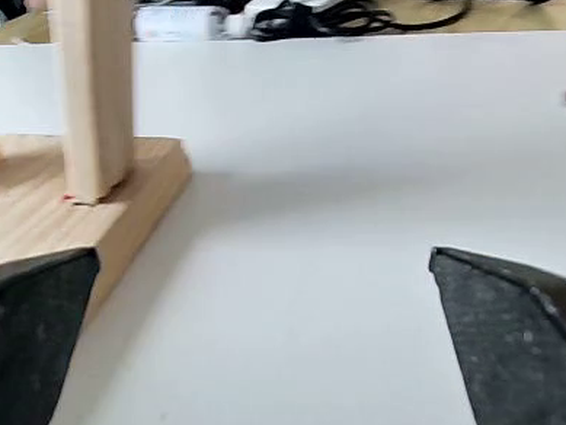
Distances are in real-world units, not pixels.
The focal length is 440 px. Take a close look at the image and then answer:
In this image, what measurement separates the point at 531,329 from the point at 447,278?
2.8 cm

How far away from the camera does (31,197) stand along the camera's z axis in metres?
0.231

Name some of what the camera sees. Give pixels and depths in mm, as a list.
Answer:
- seat board [16,221]: 215 mm
- leg [89,18]: 180 mm

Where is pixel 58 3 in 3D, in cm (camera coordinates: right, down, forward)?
(-9.1, -8.4, 17.8)

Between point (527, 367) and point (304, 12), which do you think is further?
point (304, 12)

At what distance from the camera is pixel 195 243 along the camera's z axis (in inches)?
9.07

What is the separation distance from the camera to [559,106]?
0.295 metres

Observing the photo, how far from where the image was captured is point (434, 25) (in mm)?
449

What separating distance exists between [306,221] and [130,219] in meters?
0.091

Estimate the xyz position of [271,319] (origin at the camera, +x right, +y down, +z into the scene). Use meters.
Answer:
(-0.005, 0.046, 0.189)

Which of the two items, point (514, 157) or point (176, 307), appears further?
point (514, 157)

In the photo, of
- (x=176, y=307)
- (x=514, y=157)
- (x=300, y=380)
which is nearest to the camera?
(x=300, y=380)

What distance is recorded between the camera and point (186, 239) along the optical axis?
0.769 ft

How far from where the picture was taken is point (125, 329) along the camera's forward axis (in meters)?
0.192

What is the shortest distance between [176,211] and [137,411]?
0.118m

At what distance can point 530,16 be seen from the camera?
44.4 cm

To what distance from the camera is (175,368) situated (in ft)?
0.573
